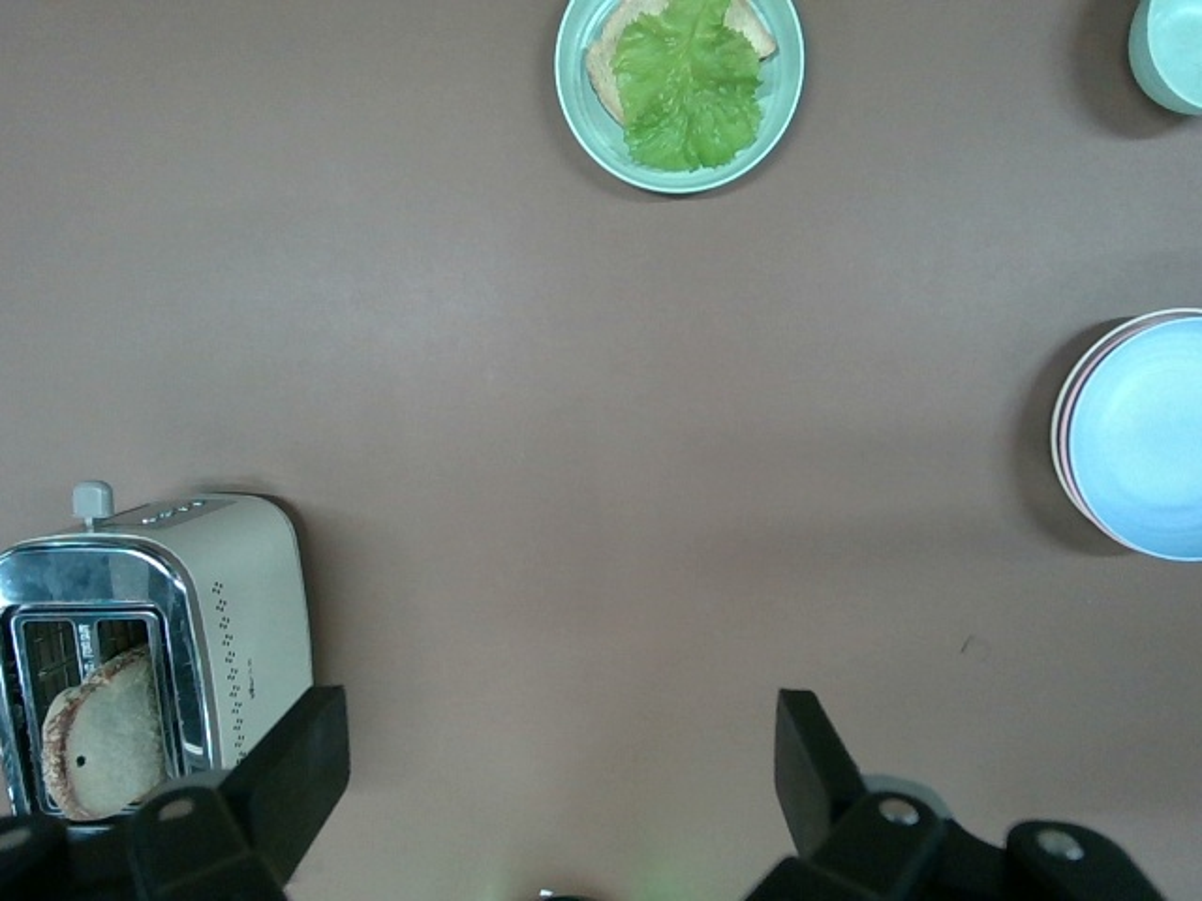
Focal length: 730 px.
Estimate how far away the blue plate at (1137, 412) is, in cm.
61.1
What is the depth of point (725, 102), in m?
0.58
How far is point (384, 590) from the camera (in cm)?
66.2
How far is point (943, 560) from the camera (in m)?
0.65
